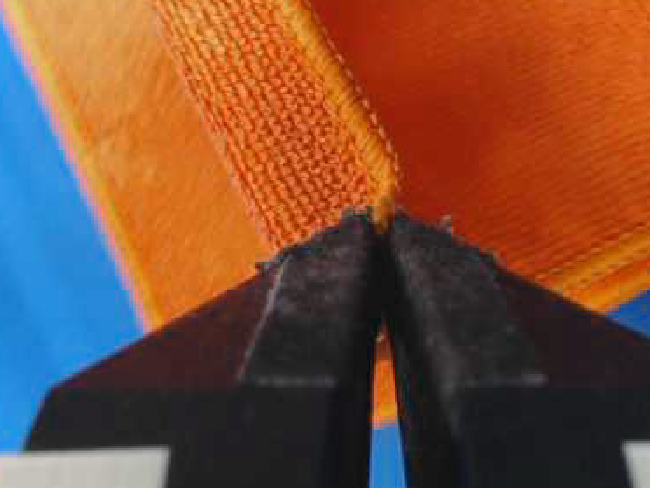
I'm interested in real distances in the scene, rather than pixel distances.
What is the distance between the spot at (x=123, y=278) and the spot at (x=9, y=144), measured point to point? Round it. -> 4 centimeters
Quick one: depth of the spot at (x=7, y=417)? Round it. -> 27 centimeters
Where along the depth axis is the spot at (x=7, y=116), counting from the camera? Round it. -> 27 centimeters
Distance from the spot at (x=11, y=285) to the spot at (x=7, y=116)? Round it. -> 4 centimeters
